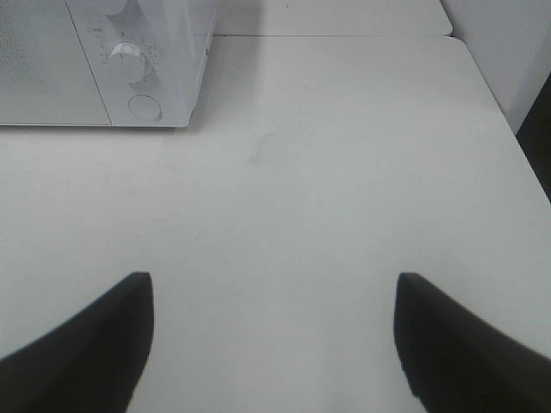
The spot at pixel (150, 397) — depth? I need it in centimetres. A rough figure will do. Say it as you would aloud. Thirty-three centimetres.
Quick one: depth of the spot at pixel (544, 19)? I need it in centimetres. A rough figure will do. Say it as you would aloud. Forty-seven centimetres.
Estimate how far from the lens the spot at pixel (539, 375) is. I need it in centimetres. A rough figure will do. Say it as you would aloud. Seven centimetres.
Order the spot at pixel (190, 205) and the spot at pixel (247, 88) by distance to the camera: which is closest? The spot at pixel (190, 205).
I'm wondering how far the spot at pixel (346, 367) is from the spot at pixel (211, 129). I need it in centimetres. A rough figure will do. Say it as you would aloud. Thirty-two centimetres.
